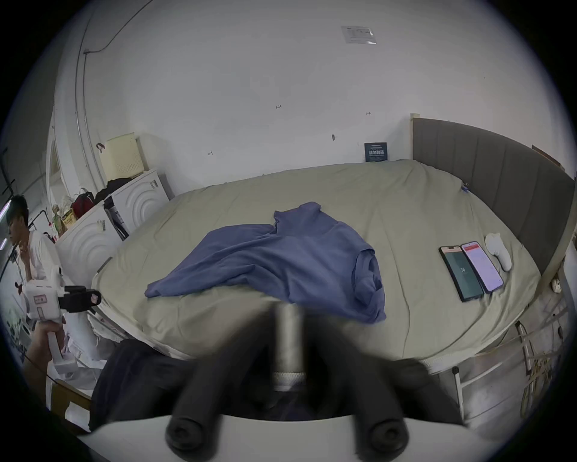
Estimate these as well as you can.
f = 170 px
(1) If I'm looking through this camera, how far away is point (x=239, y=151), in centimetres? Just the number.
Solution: 120.7
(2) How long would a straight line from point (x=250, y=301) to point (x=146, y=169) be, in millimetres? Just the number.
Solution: 1927
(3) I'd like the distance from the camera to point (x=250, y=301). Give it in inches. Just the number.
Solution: 13.6
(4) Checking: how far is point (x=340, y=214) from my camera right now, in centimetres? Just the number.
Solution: 54.4
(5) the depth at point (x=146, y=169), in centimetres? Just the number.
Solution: 133.2
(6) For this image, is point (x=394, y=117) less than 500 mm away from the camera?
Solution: no
